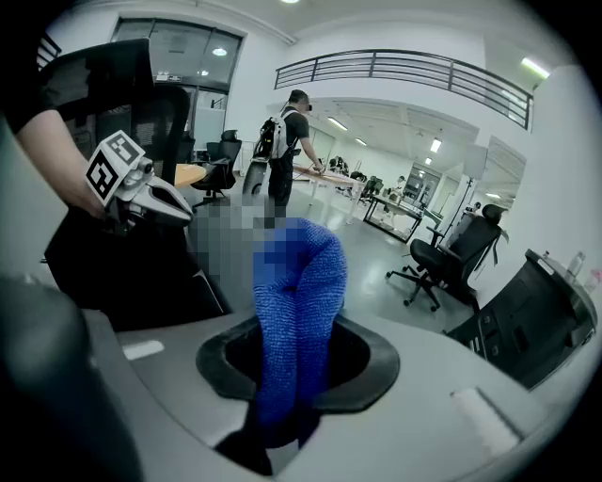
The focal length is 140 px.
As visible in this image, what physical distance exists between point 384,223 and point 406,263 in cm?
127.9

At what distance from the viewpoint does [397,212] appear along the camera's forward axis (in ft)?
7.694

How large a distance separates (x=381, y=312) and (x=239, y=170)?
503.1 cm

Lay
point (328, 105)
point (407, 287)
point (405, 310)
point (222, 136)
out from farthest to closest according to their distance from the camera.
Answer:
point (328, 105) > point (222, 136) > point (407, 287) > point (405, 310)

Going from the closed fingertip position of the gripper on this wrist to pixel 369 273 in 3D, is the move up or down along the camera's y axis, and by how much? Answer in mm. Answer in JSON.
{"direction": "down", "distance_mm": 374}

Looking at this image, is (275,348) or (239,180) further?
(239,180)

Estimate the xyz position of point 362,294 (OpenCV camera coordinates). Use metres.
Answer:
(0.578, 0.545, 1.189)

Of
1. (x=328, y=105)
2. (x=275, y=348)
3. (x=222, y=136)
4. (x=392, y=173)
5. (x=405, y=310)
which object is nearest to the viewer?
(x=275, y=348)

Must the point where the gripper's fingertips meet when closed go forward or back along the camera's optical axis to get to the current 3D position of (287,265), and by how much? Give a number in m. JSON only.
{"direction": "back", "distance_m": 0.028}

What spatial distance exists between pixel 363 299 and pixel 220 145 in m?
2.622

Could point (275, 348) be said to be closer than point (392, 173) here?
Yes

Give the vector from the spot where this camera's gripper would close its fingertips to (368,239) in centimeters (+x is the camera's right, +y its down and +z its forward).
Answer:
(110.1, 2.0, 203.4)

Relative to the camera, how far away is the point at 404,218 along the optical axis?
2696 mm

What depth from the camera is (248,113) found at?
346.5 cm

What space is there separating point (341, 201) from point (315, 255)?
431.8 centimetres

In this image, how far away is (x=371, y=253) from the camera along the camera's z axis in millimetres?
1800

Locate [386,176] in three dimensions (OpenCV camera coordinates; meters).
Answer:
(3.688, -2.499, 5.281)

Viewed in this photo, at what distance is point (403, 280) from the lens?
142.9 centimetres

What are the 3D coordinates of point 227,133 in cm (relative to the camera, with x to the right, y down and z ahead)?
(-103.6, -145.3, 164.3)

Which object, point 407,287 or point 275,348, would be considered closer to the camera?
point 275,348

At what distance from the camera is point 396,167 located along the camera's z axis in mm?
4946

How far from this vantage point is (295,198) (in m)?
3.245

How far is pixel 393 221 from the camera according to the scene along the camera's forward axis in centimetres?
268.5

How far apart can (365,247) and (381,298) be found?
890mm

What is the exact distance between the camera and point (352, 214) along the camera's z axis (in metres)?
2.360

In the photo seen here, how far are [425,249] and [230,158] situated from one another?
2580 mm

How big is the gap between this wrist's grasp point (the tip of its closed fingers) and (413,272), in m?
1.932
